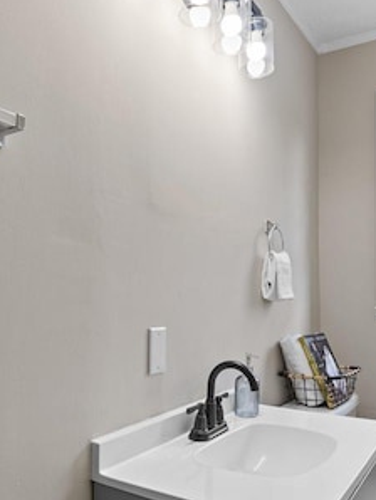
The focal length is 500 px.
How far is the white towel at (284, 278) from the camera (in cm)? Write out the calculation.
Edges: (282, 250), (285, 300)
Real size ≈ 18.7 cm
Size in pixels = √((285 − 282)² + (300 − 250)²) = 50 px
Depth = focal length × real size / size in pixels = 500 × 18.7 / 50 = 187.0 cm
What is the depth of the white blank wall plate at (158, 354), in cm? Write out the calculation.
Edges: (157, 326), (157, 375)
Real size ≈ 12.4 cm
Size in pixels = 375 − 326 = 49 px
Depth = focal length × real size / size in pixels = 500 × 12.4 / 49 = 126.5 cm
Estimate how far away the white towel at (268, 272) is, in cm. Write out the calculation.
Edges: (270, 250), (266, 301)
Real size ≈ 18.8 cm
Size in pixels = √((270 − 266)² + (301 − 250)²) = 51 px
Depth = focal length × real size / size in pixels = 500 × 18.8 / 51 = 184.3 cm
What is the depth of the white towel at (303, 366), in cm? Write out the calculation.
Edges: (289, 334), (311, 406)
Real size ≈ 30.1 cm
Size in pixels = √((311 − 289)² + (406 − 334)²) = 75 px
Depth = focal length × real size / size in pixels = 500 × 30.1 / 75 = 200.7 cm
